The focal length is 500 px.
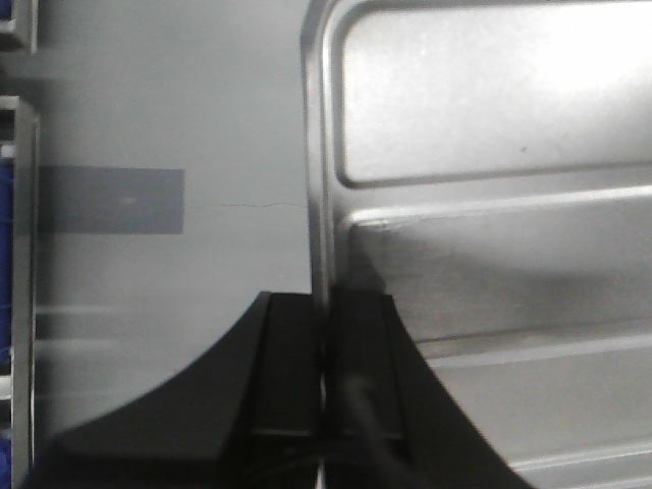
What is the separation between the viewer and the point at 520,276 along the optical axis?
12.6 centimetres

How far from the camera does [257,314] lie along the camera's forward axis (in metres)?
0.102

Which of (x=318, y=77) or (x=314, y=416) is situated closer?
(x=314, y=416)

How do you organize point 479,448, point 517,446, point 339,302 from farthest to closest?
point 517,446 > point 339,302 > point 479,448

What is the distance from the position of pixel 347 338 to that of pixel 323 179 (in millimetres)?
38

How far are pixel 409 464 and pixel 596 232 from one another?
90 millimetres

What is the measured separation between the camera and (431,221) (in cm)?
12.0

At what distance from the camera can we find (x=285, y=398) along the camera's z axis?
3.13 inches

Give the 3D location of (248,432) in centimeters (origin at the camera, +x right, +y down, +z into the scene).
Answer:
(-0.9, 3.0, 7.2)

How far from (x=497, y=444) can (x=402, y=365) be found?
7.6 centimetres

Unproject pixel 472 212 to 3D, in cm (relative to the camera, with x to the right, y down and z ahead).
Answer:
(3.8, -0.2, 12.1)

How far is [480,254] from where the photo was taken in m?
0.124

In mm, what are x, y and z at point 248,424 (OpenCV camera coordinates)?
(-10, 29, 72)

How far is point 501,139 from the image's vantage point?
0.117 metres

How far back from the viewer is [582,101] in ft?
0.389

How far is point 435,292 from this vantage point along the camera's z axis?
0.125 meters

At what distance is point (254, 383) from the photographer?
80 mm

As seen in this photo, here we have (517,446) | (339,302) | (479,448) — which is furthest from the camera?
(517,446)

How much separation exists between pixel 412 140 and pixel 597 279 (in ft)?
0.202

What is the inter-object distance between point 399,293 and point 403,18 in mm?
66

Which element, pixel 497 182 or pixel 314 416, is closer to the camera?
pixel 314 416

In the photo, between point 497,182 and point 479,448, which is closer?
point 479,448
